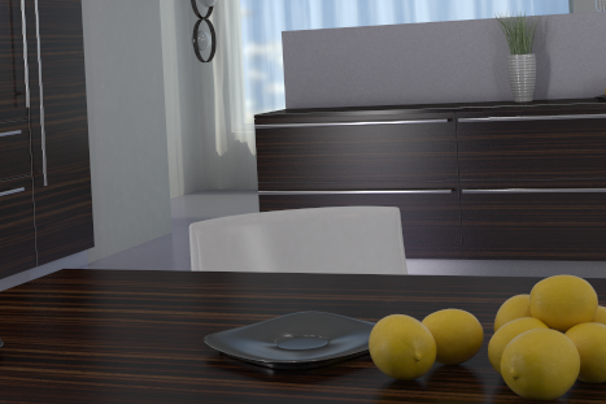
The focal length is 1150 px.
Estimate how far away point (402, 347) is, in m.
1.359
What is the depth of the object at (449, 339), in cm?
145.2
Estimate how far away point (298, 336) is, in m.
1.565
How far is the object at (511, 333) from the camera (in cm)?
137.3
